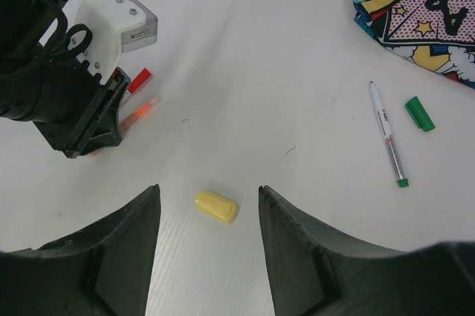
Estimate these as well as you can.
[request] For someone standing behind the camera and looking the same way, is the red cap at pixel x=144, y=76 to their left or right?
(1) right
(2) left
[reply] 2
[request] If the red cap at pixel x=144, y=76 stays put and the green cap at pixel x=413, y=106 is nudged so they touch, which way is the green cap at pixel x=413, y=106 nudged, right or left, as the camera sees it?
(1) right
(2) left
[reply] 2
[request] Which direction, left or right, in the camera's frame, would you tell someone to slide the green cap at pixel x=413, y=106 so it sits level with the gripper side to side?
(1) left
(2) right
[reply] 1
